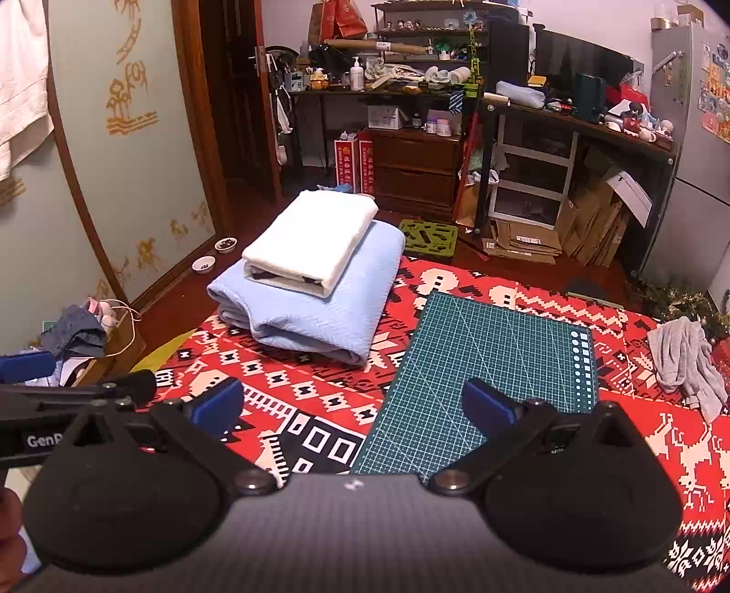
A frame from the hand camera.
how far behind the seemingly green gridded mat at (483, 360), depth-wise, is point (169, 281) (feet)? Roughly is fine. Around 3 ft.
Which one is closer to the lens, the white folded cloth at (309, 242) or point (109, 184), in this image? The white folded cloth at (309, 242).
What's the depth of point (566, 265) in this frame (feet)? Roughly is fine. Around 5 ft.
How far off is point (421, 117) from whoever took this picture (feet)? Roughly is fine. Around 5 ft.
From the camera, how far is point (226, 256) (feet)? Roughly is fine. Around 5 ft.
